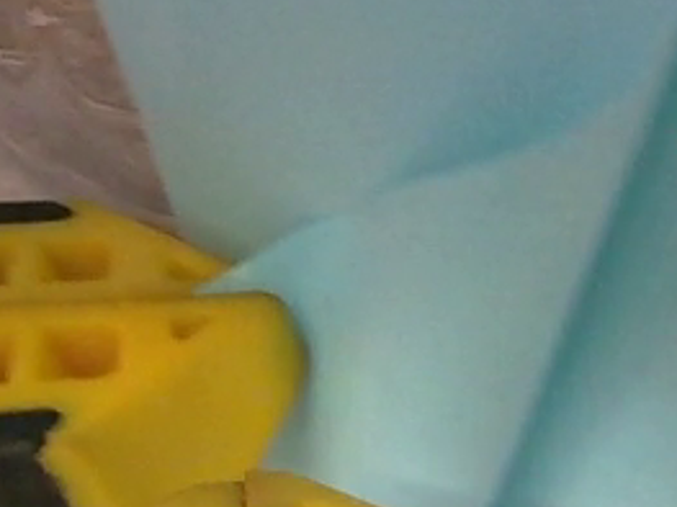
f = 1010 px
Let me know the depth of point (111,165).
Roughly 169mm from the viewpoint.
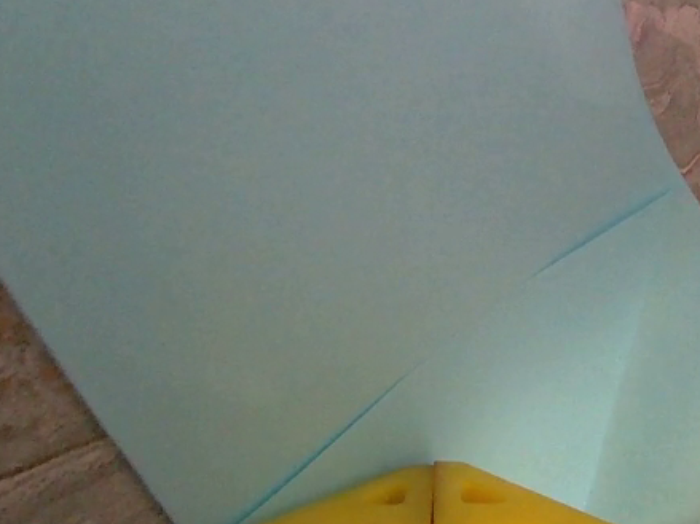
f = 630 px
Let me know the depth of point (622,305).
Roughly 110mm from the viewpoint.
